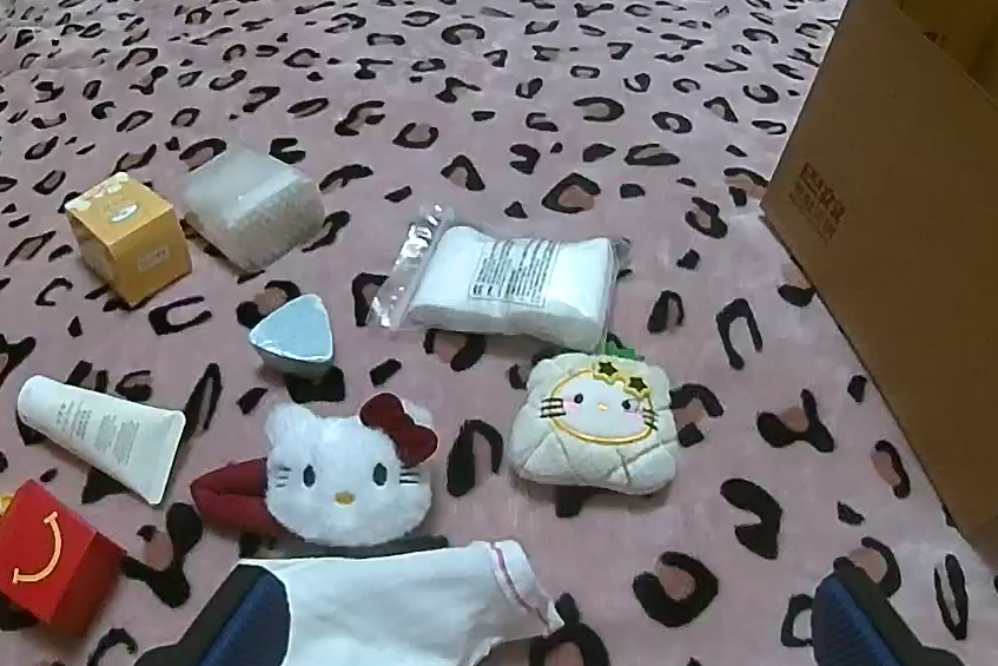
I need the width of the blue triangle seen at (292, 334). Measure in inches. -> My estimate is 1.5 inches.
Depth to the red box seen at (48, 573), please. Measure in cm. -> Looks like 24.4 centimeters.
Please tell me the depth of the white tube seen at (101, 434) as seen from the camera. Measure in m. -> 0.301 meters, roughly.
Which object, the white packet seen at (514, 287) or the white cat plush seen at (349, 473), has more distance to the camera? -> The farther one is the white packet.
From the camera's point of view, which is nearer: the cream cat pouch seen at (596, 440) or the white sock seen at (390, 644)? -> The white sock is in front.
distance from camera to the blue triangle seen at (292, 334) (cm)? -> Roughly 33.9 centimeters from the viewpoint.
